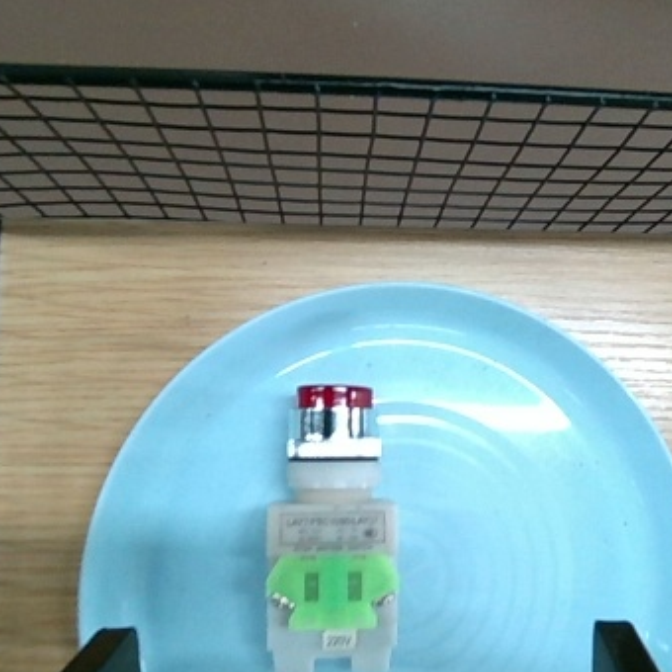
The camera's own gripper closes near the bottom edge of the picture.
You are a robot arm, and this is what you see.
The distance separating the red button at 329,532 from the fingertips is 61 millimetres.
